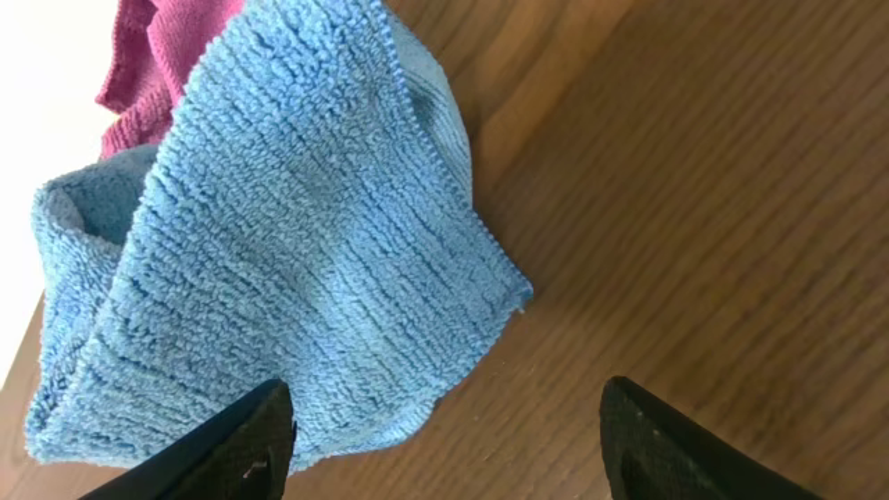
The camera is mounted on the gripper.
Along the line the hand is pointing, how far ahead of the fingertips does the cloth at pixel (279,252) lie in centimetres?
=> 4.2 cm
Looking down from my wrist, is the cloth at pixel (279,252) off to my left? (yes/no)
=> yes
